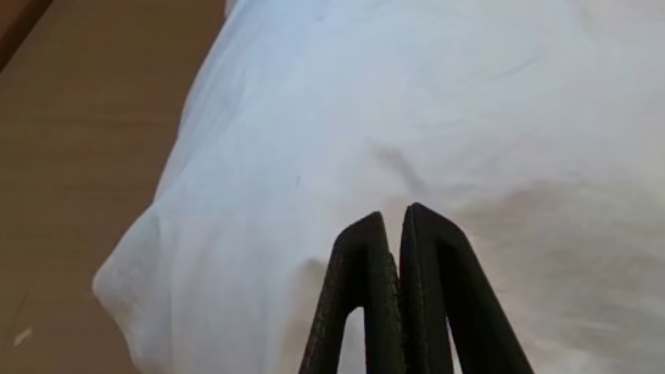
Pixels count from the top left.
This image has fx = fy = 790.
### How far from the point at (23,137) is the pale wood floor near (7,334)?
48.3 cm

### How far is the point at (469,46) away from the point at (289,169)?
12.0 cm

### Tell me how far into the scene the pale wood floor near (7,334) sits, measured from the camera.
103.3 cm

